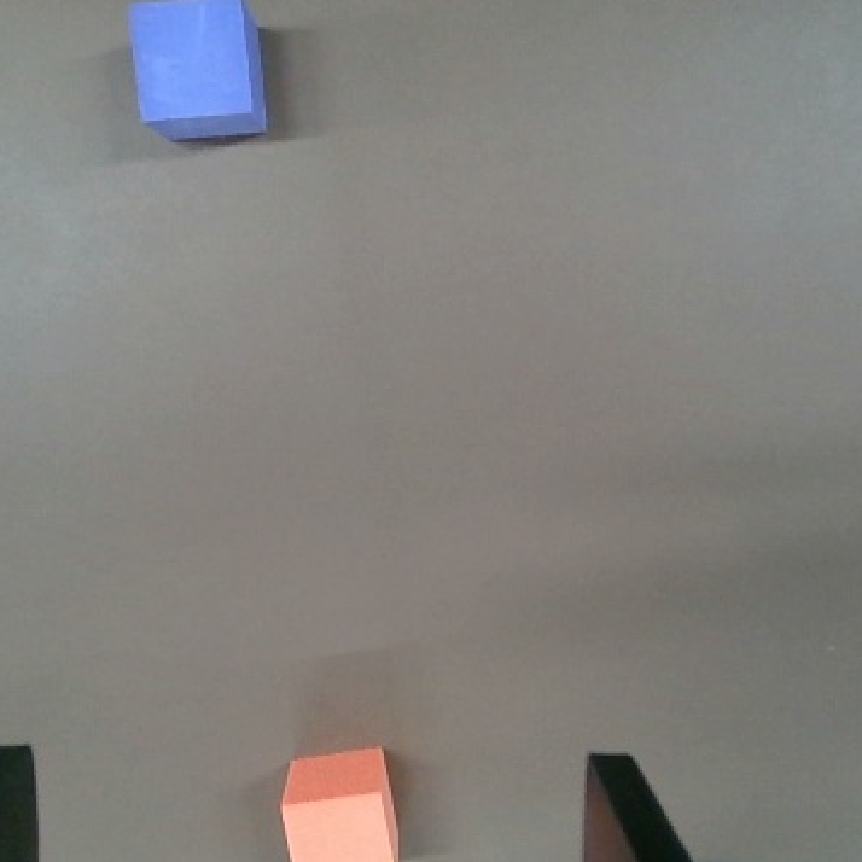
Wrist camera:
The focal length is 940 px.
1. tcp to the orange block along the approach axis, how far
~14.4in
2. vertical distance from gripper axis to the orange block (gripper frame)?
8.4in down
